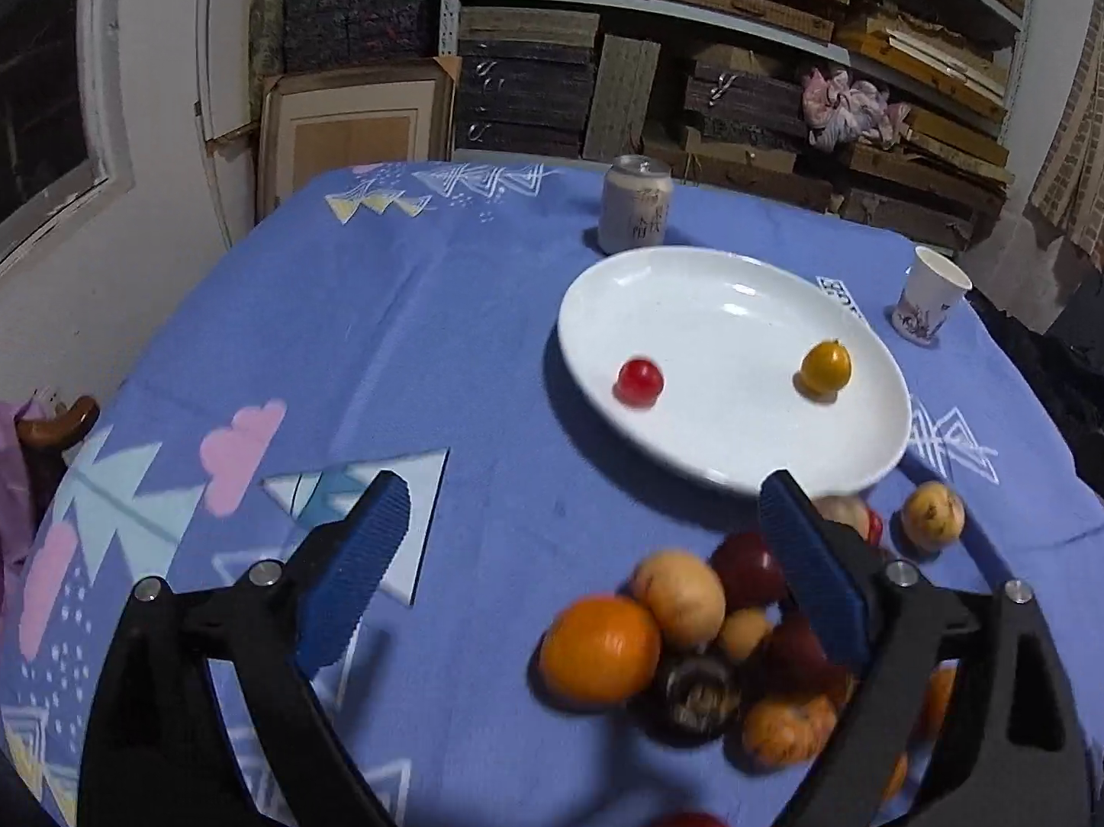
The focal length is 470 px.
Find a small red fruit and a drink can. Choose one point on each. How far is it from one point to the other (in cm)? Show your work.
Small red fruit: pixel (640, 383), depth ≈ 27.0 cm
Drink can: pixel (636, 203), depth ≈ 39.8 cm
Difference across the image ≈ 14.9 cm
Depth difference = 39.8 − 27.0 = 12.8 cm
Straight-line distance = √(difference across the image² + depth difference²) = √(14.9² + 12.8²) = 19.6 cm
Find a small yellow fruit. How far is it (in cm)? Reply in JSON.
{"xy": [827, 367], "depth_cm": 28.8}
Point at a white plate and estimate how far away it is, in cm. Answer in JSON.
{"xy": [743, 451], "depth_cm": 26.2}
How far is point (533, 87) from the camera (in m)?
1.185
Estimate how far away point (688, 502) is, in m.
0.239
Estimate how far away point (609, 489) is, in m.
0.241
